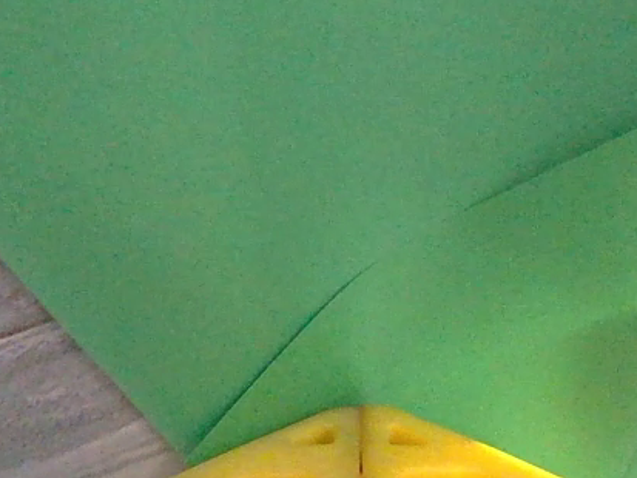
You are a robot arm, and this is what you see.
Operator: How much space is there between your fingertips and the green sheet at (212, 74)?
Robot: 59 mm
